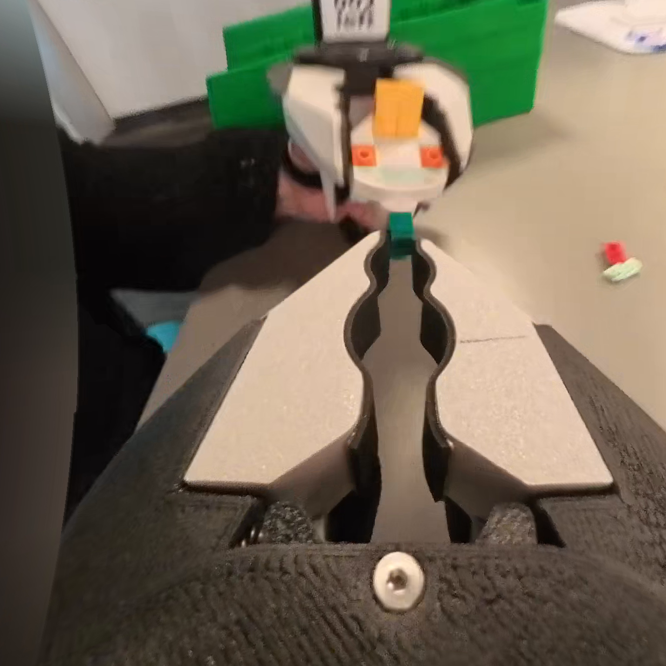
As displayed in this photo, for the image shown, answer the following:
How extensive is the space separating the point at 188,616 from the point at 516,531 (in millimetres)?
40

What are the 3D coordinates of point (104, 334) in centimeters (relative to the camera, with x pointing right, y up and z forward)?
(-14.8, 0.4, 32.4)

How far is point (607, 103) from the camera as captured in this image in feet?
1.099

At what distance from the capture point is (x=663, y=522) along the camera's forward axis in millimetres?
56

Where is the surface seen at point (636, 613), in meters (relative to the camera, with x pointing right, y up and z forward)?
(0.033, -0.030, 0.047)

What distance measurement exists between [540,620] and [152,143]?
380 millimetres

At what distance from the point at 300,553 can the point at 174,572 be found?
0.017 metres

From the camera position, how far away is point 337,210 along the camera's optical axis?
29.7cm

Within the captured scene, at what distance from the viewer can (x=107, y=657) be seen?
0.054m

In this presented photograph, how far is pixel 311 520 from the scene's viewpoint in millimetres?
79

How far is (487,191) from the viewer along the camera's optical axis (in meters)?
0.299

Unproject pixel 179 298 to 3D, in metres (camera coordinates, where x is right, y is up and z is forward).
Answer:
(-0.444, 0.124, 1.405)

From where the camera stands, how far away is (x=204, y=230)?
337 mm

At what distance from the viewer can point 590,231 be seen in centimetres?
24.1

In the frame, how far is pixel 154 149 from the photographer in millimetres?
337
